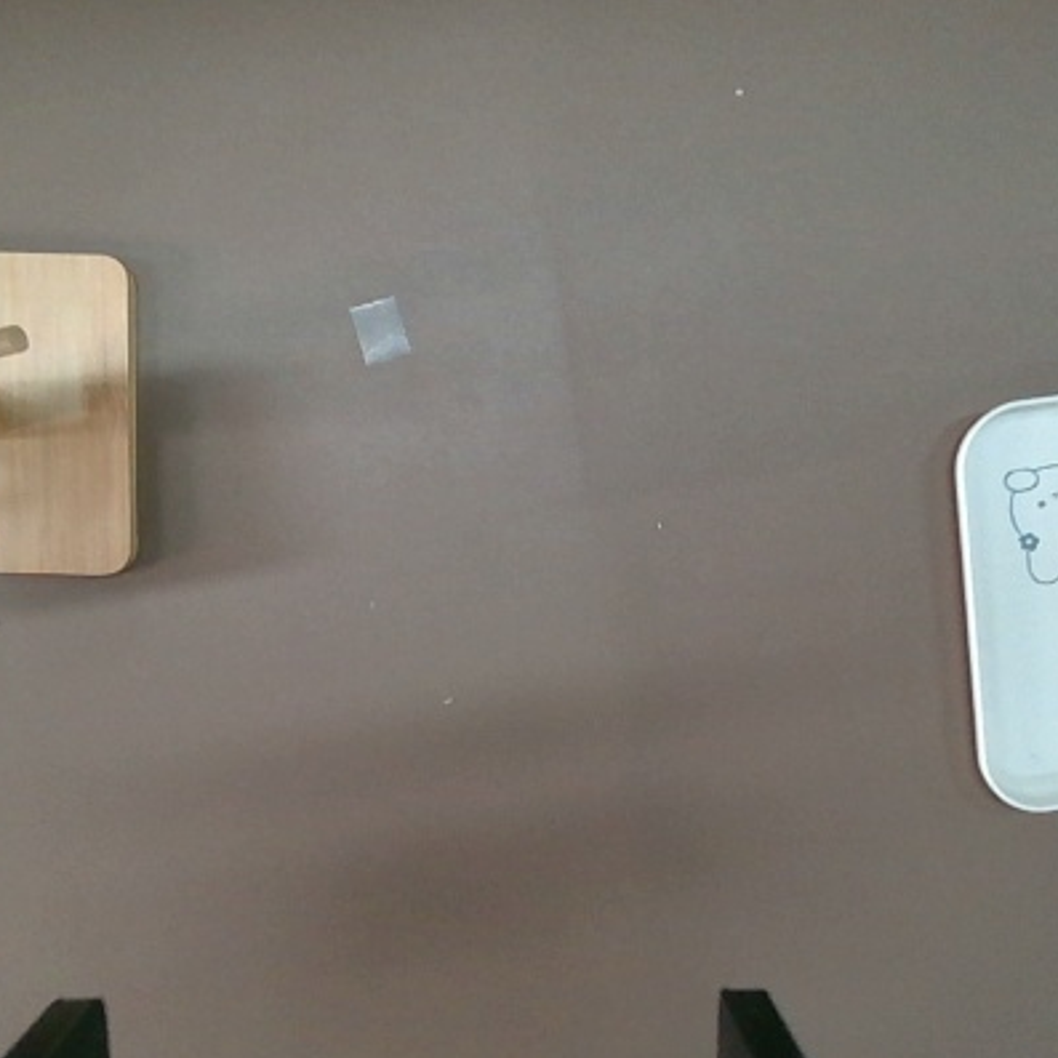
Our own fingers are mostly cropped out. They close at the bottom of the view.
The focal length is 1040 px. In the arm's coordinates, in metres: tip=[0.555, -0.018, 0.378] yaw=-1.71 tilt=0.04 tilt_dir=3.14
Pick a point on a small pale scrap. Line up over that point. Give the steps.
Small pale scrap: at (379, 323)
Spot straight below the gripper: (461, 650)
Error right in the image ≈ -0.038 m
Error up in the image ≈ 0.168 m
Image right, in the arm's axes = (cos(yaw), sin(yaw)) = (cos(-1.71), sin(-1.71)) = (-0.139, -0.990)
Image up, in the arm's axes = (-sin(yaw), cos(yaw)) = (0.990, -0.139)
Move = error right × image right + error up × image up = -0.038 × (-0.139, -0.990) + 0.168 × (0.990, -0.139) = (0.172, 0.014) m
Goal = tip + move = (0.555, -0.018) + (0.172, 0.014) = (0.727, -0.004) m
Length of the move = √(0.172² + 0.014²) = 0.173 m
Already lined up (within 0.02 m)? 0.173 ≥ 0.02, so no
